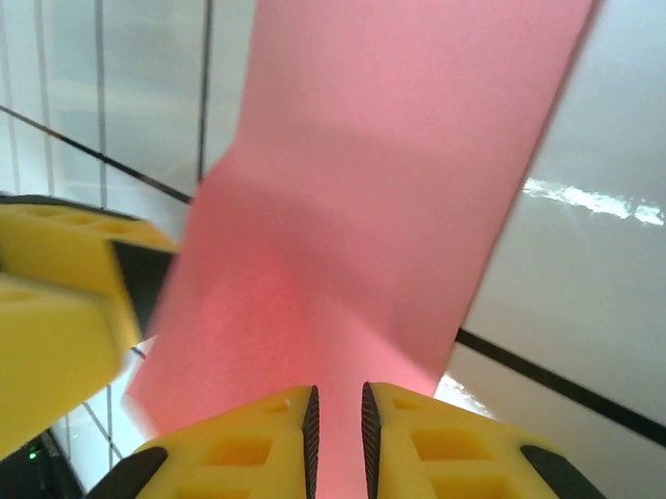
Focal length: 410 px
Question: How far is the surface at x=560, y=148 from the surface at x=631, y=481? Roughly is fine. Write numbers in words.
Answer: sixty-four millimetres

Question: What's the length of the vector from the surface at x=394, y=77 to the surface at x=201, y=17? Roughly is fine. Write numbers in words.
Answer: eighty-eight millimetres

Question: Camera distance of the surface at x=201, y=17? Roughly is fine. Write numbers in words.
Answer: one hundred forty-five millimetres

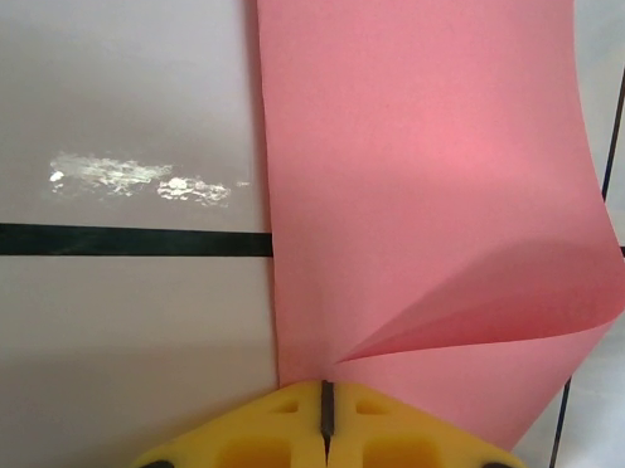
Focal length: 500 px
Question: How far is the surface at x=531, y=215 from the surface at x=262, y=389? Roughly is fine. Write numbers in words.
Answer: eighty-five millimetres

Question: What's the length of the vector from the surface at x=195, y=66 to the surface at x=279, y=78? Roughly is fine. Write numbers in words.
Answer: fourteen millimetres

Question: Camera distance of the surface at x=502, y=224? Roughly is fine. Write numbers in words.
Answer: one hundred twenty-three millimetres

